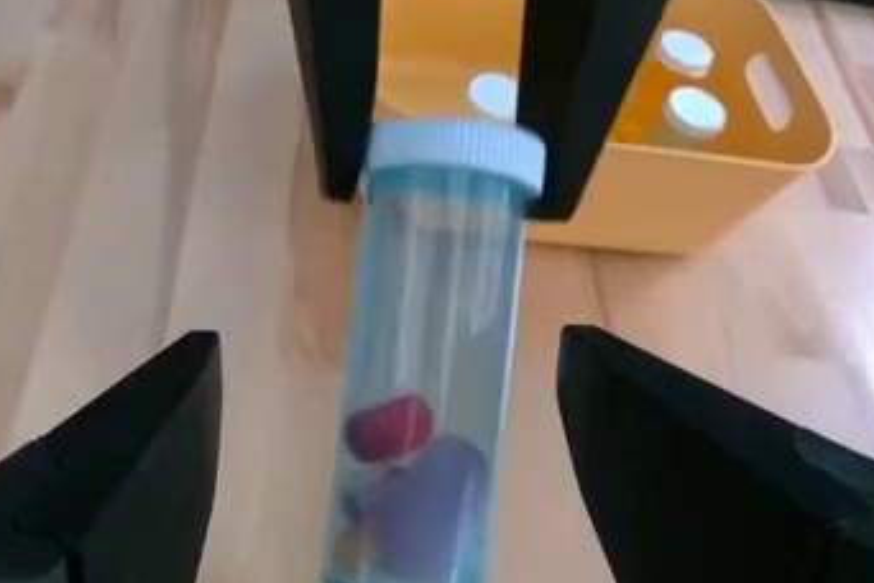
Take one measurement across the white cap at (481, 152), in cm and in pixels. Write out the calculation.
Real size ≈ 2.1 cm
Edges: (370, 139), (543, 160)
Size in pixels = √((543 − 370)² + (160 − 139)²) = 174 px
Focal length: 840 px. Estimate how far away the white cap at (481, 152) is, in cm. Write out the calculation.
Depth = focal length × real size ÷ size in pixels = 840 × 2.1 ÷ 174 = 10.1 cm
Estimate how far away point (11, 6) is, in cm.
43.1
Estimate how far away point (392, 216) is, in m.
0.104
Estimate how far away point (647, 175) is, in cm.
32.6
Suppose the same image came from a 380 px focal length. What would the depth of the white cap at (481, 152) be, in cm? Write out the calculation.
Depth = focal length × real size ÷ size in pixels = 380 × 2.1 ÷ 174 = 4.6 cm
